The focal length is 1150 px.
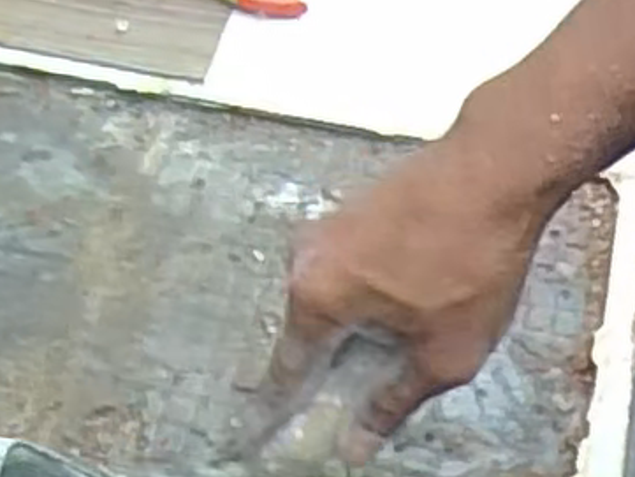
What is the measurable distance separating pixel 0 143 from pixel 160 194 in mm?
114

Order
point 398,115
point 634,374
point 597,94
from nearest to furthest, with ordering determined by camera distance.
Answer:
1. point 597,94
2. point 634,374
3. point 398,115

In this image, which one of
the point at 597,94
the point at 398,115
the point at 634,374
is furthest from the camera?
the point at 398,115

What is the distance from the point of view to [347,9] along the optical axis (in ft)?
2.593

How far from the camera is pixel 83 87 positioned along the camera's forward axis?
30.25 inches

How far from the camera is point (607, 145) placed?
1.351ft

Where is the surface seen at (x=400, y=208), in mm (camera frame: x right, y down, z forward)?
(30, -11, 420)

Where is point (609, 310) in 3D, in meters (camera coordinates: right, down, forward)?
(0.172, 0.042, 0.676)

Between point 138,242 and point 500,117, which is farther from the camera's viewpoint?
point 138,242

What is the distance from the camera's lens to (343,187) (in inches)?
28.81

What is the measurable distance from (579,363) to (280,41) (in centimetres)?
29.3

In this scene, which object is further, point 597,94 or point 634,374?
point 634,374

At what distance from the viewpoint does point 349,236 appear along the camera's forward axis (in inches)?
16.91

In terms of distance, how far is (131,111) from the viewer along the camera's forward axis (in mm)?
762

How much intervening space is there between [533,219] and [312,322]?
91mm

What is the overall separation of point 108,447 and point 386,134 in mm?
266

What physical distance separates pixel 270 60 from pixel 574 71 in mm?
385

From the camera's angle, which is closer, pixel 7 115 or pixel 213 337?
pixel 213 337

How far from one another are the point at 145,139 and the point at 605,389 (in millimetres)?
331

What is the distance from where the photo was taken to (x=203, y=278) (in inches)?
27.61

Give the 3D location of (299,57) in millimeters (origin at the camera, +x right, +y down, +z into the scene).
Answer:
(-12, -122, 776)

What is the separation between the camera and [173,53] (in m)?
0.776

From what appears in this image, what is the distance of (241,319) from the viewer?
692 millimetres
